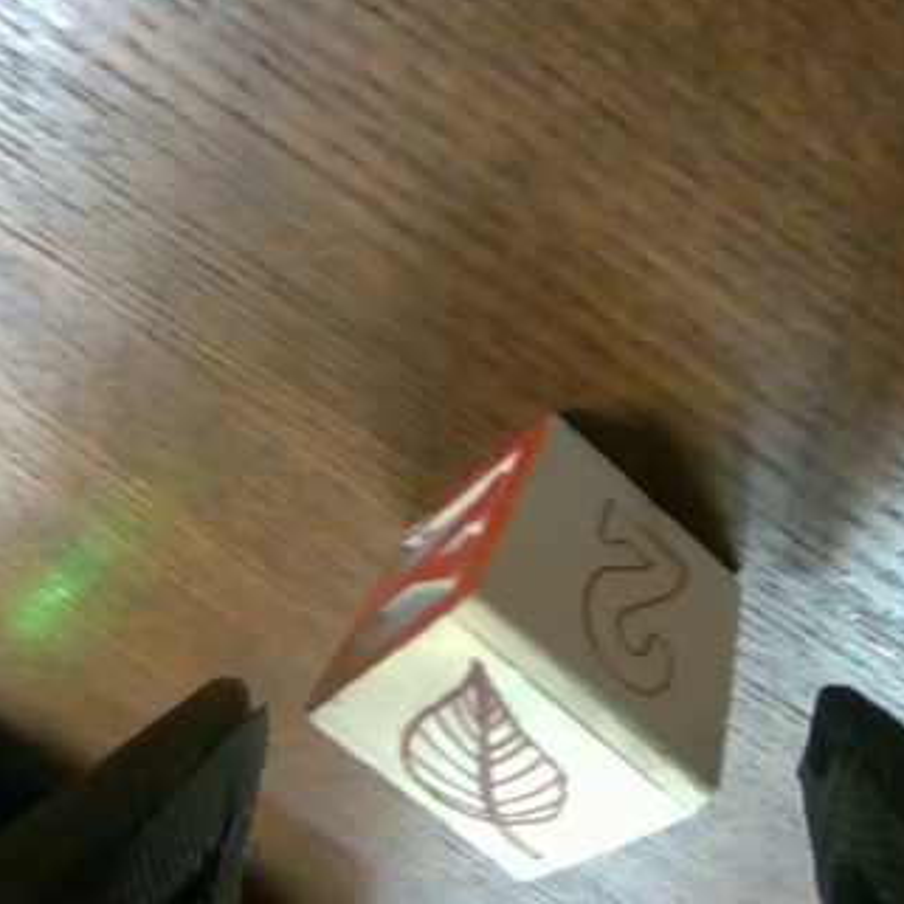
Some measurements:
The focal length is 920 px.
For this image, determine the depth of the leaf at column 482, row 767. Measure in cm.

8.6 cm

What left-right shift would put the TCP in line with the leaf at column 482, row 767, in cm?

0.4 cm left

